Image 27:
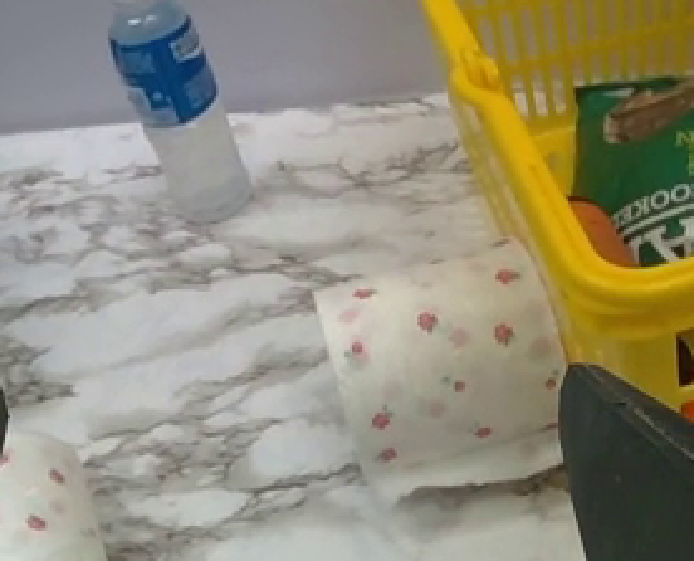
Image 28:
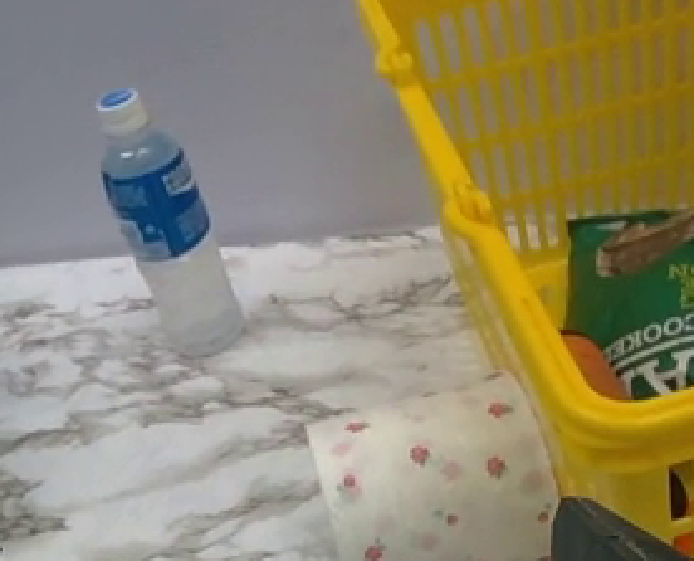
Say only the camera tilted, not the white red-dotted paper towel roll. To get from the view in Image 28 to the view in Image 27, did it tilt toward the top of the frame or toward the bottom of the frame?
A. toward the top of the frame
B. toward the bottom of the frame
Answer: B
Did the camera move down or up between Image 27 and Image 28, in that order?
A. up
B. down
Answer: A
